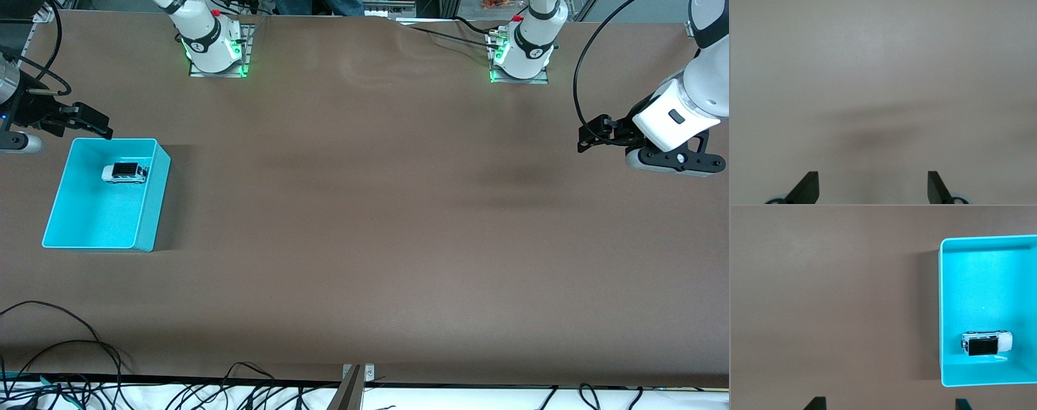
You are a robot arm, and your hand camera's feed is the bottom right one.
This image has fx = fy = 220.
Operator check: the bin at (997,381) left or right of TCP?
Options: right | left
-> right
How far ahead of the fingertips, in the direction they point, is the bin at (997,381)?
Options: 33 centimetres | 62 centimetres
-> 33 centimetres
